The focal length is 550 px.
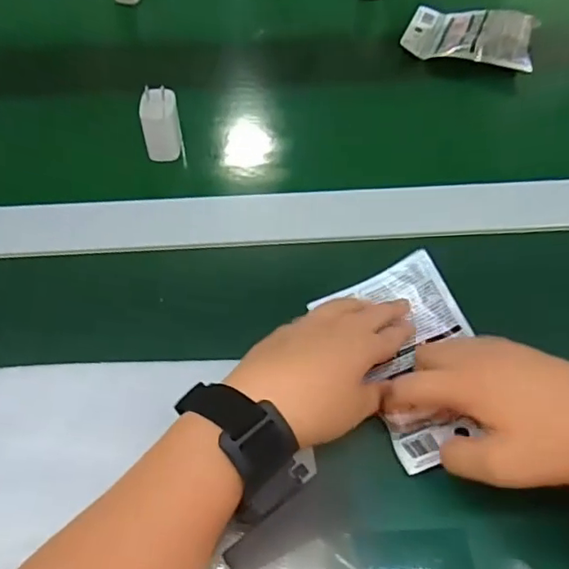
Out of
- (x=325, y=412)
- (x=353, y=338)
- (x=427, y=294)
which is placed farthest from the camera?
(x=427, y=294)

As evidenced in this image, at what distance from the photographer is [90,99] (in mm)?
771

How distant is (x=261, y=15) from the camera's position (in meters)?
0.744

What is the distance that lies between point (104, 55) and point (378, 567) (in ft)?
2.333

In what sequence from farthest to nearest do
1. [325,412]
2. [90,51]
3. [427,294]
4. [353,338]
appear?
1. [90,51]
2. [427,294]
3. [353,338]
4. [325,412]

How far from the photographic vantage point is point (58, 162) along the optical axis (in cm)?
78.3

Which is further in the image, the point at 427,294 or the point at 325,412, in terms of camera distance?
the point at 427,294

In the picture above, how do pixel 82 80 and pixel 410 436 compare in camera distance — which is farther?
pixel 82 80

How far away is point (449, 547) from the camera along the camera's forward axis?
0.318 meters

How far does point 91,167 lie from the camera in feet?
2.649

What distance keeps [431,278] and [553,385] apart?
135 millimetres

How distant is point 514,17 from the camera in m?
0.598

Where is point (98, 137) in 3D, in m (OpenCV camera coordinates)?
(-0.271, -0.213, 0.795)

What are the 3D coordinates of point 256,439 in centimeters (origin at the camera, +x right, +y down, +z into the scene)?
(-1.4, 7.6, 26.4)

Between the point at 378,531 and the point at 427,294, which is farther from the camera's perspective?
the point at 427,294

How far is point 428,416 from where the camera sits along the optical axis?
1.160ft

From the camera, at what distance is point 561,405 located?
11.07 inches

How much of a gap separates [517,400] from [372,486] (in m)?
0.101

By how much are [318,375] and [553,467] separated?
0.410ft

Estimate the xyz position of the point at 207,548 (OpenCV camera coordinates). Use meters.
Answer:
(-0.039, 0.133, 0.270)

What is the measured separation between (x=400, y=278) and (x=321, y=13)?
0.489 metres

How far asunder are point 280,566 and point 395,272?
0.220 meters

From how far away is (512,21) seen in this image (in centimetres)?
59.1
